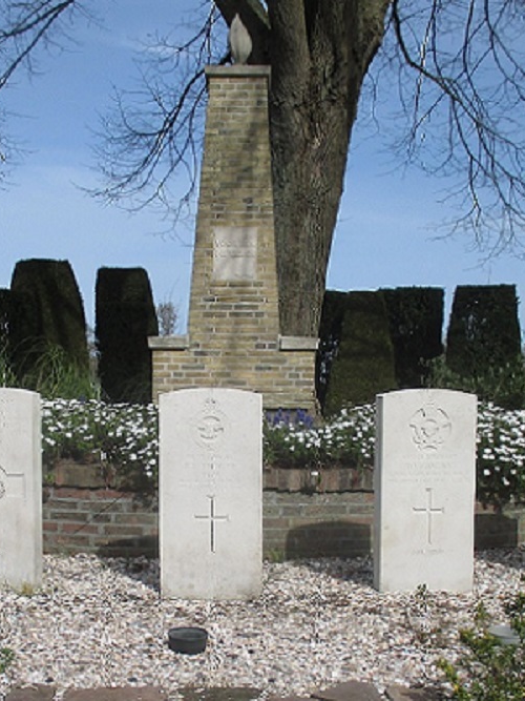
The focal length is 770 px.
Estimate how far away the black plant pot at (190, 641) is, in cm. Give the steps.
Edge pixels: (167, 640), (208, 640)
Physical size ≈ 18.5 cm
Size in the image = 208 - 167 = 41 px
Distance = focal length × physical size / size in the image = 770 × 18.5 / 41 = 347.4 cm
